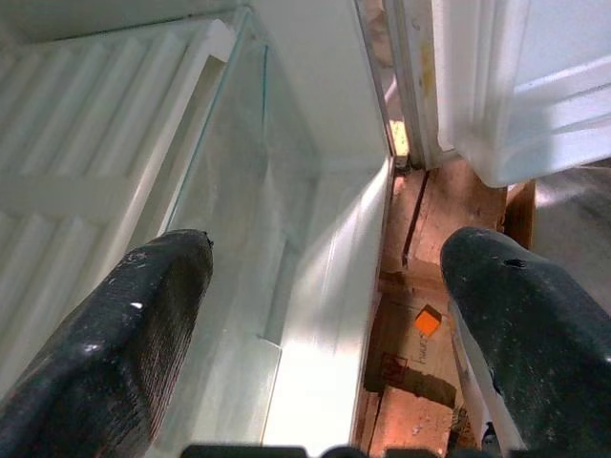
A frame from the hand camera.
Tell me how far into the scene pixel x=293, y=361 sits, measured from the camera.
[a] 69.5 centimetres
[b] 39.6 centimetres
b
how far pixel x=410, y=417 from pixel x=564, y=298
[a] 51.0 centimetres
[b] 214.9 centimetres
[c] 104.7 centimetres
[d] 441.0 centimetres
a
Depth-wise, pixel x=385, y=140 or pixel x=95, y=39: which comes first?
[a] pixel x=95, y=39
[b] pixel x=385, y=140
a
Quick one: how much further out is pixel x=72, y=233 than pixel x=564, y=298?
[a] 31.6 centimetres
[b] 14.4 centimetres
b
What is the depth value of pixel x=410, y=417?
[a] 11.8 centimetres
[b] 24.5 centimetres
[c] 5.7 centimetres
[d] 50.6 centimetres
d
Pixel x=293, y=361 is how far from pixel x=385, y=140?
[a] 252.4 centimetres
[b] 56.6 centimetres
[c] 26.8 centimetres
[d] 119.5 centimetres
c
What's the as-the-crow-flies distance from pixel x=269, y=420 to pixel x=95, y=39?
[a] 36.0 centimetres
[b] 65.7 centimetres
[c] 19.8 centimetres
a
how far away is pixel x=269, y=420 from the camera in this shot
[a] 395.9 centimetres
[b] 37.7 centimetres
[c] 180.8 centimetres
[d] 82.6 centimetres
b
